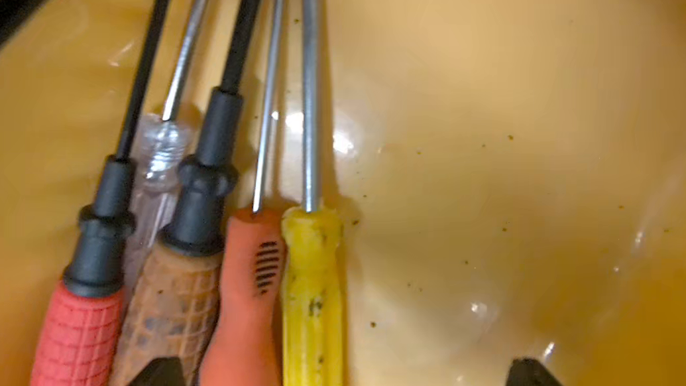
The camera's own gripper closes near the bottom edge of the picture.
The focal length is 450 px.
For a student exercise: find the displacement, in the gripper frame, from the fingertips to the yellow-handled screwdriver at x=311, y=223. Left 0.6 cm / up 1.2 cm / forward 3.4 cm.
